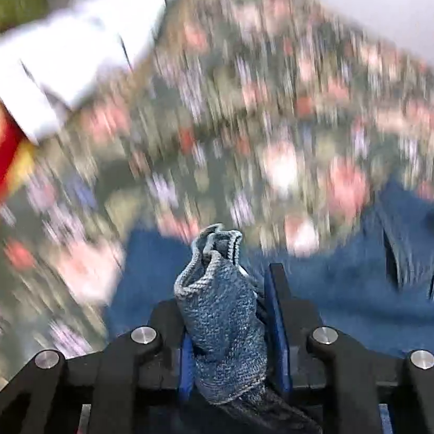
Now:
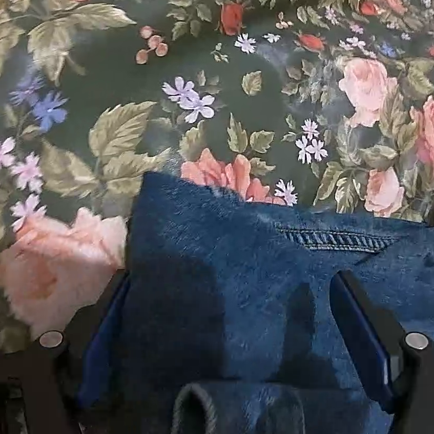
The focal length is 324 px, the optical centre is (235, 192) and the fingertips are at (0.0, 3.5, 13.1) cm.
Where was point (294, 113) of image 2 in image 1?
[230, 193]
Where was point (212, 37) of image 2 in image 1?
[175, 157]
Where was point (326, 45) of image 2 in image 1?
[252, 145]
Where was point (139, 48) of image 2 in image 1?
[132, 166]
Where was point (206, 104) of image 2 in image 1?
[172, 192]
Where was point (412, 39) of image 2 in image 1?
[341, 119]
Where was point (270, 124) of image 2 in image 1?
[214, 202]
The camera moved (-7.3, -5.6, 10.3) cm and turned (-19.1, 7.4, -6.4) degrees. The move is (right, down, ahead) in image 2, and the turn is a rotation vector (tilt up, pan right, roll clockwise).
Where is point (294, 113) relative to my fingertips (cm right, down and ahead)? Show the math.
Match in image 1: (230, 193)
Lens distortion: small
Without the rotation = (230, 193) rotated by (19.1, -7.4, 6.4) degrees = (192, 77)
Parallax in x = 192 - 294 = -102 px
Pixels from centre = 192 - 235 = -43 px
Depth = (focal length * move right - pixels from centre * move ahead) / parallax = (324 * (-7.3) - (-43) * 10.3) / (-102) = (-2365.2 - (-442.9)) / (-102) = -1922.3 / (-102) = 18.8 cm
Right of the camera ≈ 3.6 cm
Down from the camera ≈ -4.8 cm
From the fingertips = (right, down, depth) - fingertips = (3.6, -4.8, 18.8) - (0.0, 3.5, 13.1) = (3.6, -8.3, 5.7) cm
Between the fingers? no
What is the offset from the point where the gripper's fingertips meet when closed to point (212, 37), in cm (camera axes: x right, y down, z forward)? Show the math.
Match in image 1: (175, 157)
Lens distortion: noticeable, but triangulation still works here
Without the rotation = (175, 157) rotated by (19.1, -7.4, 6.4) degrees = (133, 25)
Parallax in x = 133 - 212 = -79 px
Pixels from centre = 133 - 235 = -102 px
Depth = (focal length * move right - pixels from centre * move ahead) / parallax = (324 * (-7.3) - (-102) * 10.3) / (-79) = (-2365.2 - (-1050.6)) / (-79) = -1314.6 / (-79) = 16.6 cm
Right of the camera ≈ -1.3 cm
Down from the camera ≈ -8.6 cm
From the fingertips = (right, down, depth) - fingertips = (-1.3, -8.6, 16.6) - (0.0, 3.5, 13.1) = (-1.3, -12.1, 3.5) cm
Between the fingers? no
